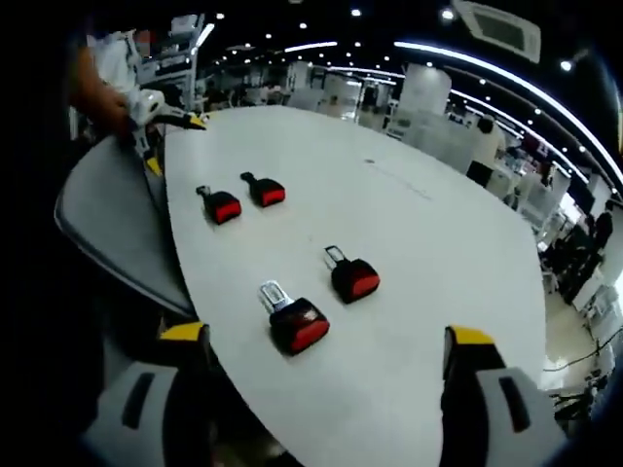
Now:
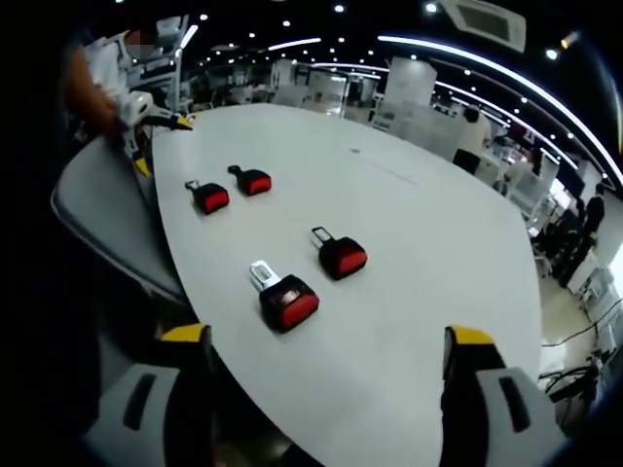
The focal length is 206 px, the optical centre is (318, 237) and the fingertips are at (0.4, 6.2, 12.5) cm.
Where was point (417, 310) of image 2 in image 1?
[427, 334]
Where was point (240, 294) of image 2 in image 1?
[251, 314]
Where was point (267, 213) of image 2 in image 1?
[279, 226]
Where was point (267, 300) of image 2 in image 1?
[277, 322]
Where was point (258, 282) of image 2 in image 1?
[269, 303]
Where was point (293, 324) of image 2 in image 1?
[303, 347]
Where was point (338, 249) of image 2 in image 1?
[351, 271]
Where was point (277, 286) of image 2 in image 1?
[288, 309]
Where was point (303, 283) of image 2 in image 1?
[314, 307]
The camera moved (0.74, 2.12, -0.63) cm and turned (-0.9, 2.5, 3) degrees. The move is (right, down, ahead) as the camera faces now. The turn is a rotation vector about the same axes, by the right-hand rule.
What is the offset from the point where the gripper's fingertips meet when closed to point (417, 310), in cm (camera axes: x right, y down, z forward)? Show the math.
Match in image 1: (427, 334)
Lens distortion: too large to triangulate
Estimated depth: about 22.8 cm
Right of the camera: about 12.5 cm
Down from the camera: about 9.3 cm
From the fingertips = (right, down, depth) - fingertips = (12.5, 9.3, 22.8) - (0.4, 6.2, 12.5) = (12.1, 3.1, 10.3) cm
Between the fingers? no
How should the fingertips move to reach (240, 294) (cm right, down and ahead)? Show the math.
Match in image 1: (251, 314)
Lens distortion: too large to triangulate
Estimated depth: about 21.8 cm
Right of the camera: about -8.8 cm
Down from the camera: about 6.5 cm
From the fingertips = (right, down, depth) - fingertips = (-8.8, 6.5, 21.8) - (0.4, 6.2, 12.5) = (-9.2, 0.3, 9.3) cm
Between the fingers? no
